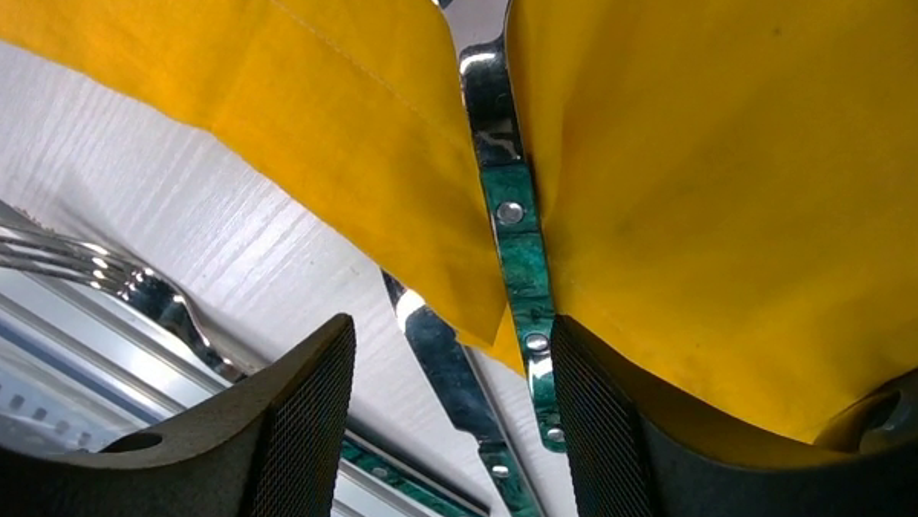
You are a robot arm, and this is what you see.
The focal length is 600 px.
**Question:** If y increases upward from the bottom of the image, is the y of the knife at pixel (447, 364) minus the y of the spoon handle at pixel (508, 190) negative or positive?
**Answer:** Negative.

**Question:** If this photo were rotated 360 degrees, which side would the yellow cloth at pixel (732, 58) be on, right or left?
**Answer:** Right.

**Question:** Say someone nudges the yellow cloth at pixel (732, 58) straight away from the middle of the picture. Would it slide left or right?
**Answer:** Right.

